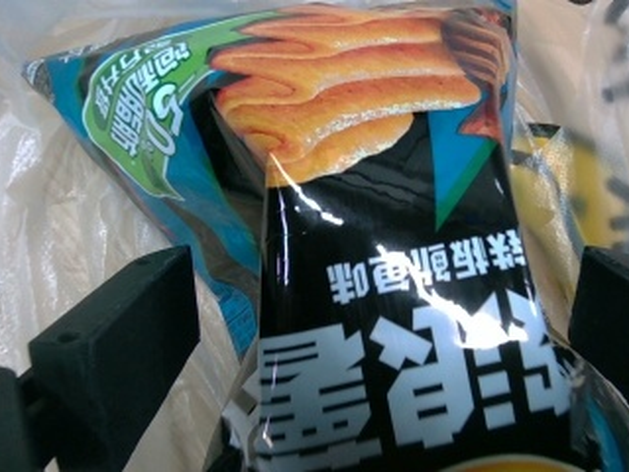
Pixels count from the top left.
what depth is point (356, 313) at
0.070 meters
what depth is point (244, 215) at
0.104 meters
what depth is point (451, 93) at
0.085 meters
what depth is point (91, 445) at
0.064 meters
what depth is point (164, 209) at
0.127 meters
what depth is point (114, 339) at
0.068 meters
